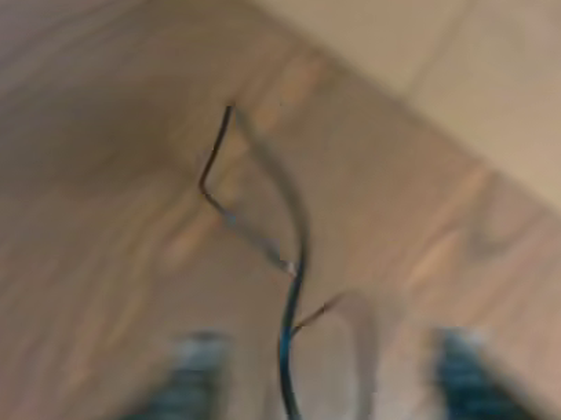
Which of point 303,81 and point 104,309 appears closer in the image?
point 104,309

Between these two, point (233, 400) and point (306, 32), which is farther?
point (306, 32)

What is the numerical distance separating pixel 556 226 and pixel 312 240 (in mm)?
250

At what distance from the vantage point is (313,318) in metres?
0.38

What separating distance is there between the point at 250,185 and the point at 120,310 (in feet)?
0.49

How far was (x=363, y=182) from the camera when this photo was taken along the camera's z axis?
42.3 cm

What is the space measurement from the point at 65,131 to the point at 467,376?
1.373ft

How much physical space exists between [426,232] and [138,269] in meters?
0.26

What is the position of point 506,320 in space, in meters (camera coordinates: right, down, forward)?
(0.206, 0.101, 0.388)

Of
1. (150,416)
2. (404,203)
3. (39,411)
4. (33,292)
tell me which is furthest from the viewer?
(404,203)

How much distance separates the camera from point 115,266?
37.7 centimetres

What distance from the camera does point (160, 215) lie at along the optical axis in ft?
1.30

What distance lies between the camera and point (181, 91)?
440 millimetres

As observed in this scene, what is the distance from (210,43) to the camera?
1.517 ft

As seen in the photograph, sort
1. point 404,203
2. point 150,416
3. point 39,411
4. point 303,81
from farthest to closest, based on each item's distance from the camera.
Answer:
1. point 303,81
2. point 404,203
3. point 39,411
4. point 150,416

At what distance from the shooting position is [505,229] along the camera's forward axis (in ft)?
1.38

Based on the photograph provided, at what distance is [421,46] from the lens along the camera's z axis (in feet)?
1.33

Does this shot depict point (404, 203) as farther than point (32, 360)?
Yes

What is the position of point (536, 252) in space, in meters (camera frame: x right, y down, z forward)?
(0.250, 0.042, 0.413)

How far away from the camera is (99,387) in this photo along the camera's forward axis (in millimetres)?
345

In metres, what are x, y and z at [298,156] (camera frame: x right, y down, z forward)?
(0.018, -0.051, 0.427)

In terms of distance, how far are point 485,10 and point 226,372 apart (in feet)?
1.17

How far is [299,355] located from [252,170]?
17.0 cm
